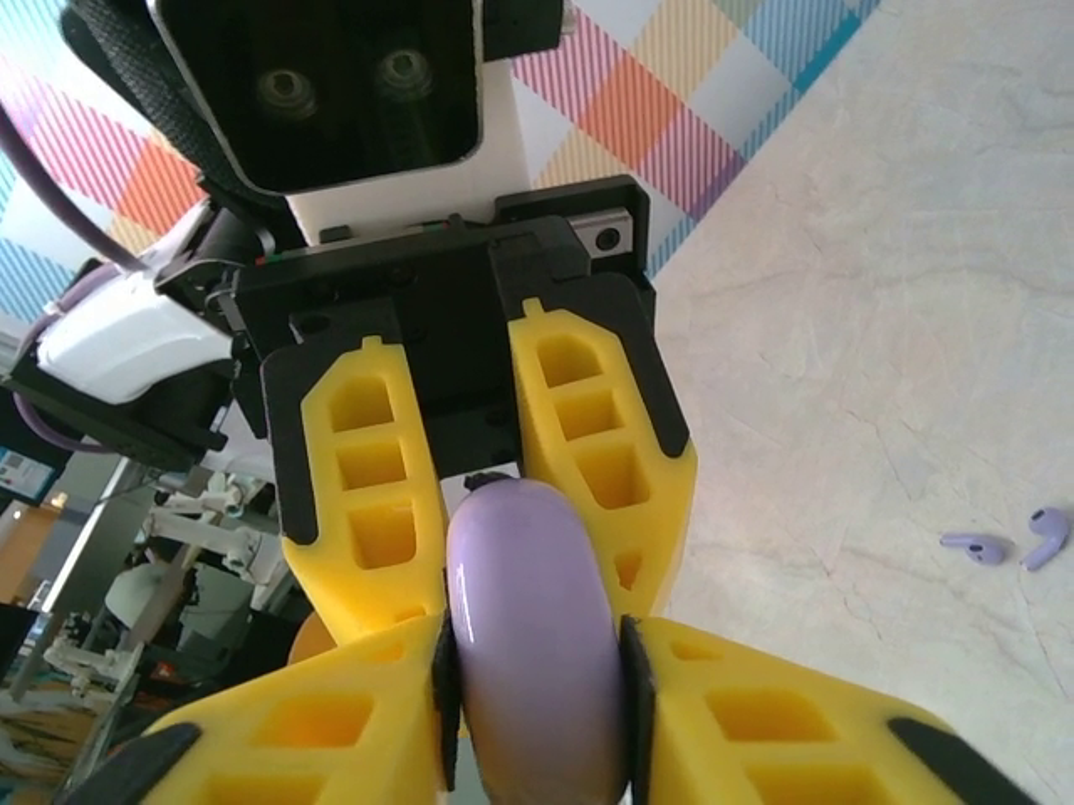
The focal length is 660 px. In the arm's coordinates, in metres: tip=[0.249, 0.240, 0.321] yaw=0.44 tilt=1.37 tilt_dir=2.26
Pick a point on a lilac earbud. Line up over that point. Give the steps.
Lilac earbud: at (1049, 524)
Going straight down, the gripper lands at: (539, 653)
Offset right in the picture: about 0.026 m
Offset up in the picture: about 0.145 m
Picture right, in the arm's axes = (cos(yaw), sin(yaw)) = (cos(0.44), sin(0.44)) = (0.905, 0.426)
Picture up, in the arm's axes = (-sin(yaw), cos(yaw)) = (-0.426, 0.905)
Move = offset right * picture right + offset up * picture up = 0.026 * (0.905, 0.426) + 0.145 * (-0.426, 0.905) = (-0.038, 0.142) m
Target = tip + move = (0.249, 0.240) + (-0.038, 0.142) = (0.211, 0.382) m
Distance to move = sqrt((-0.038)^2 + 0.142^2) = 0.147 m
Already lined up (within 0.02 m)? 0.147 >= 0.02, so no
